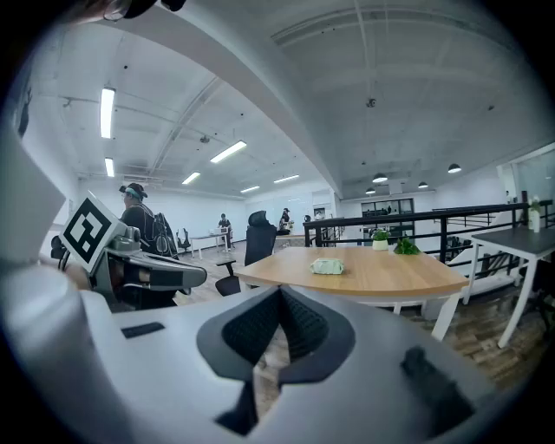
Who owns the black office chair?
The photo can't show who owns the chair.
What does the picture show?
A wide-angle view past a gripper of a bright office-like room with a wooden table, a black chair, green plants, railings and several people.
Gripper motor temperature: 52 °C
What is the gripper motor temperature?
52 °C
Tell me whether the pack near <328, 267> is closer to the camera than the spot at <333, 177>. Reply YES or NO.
YES
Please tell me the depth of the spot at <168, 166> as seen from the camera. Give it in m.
3.99m
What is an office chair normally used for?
Sitting on
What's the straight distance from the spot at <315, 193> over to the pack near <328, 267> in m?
5.77m
